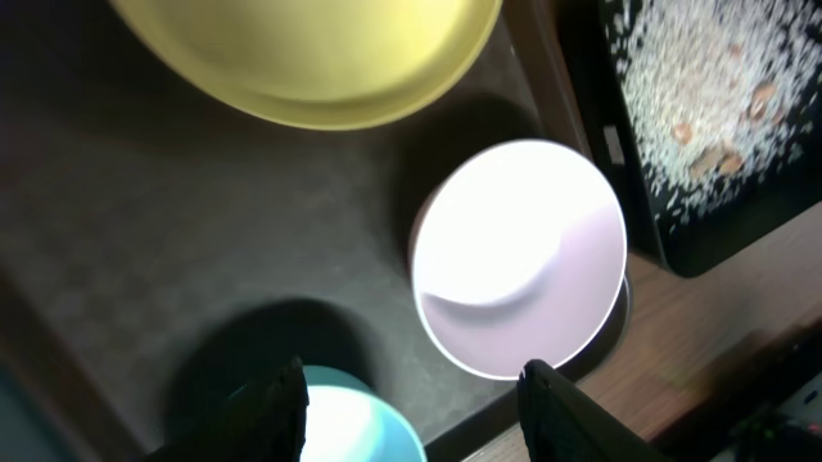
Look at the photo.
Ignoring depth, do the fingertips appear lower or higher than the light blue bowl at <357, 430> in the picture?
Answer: Higher.
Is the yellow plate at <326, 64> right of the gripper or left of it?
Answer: Left.
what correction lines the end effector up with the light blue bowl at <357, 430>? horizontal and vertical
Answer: 0.031 metres to the left and 0.129 metres down.
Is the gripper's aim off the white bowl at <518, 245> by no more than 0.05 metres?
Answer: No.
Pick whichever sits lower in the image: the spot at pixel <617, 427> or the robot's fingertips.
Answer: The spot at pixel <617, 427>.
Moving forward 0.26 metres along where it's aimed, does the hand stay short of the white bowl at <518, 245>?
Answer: No.
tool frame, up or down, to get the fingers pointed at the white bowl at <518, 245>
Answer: Down.
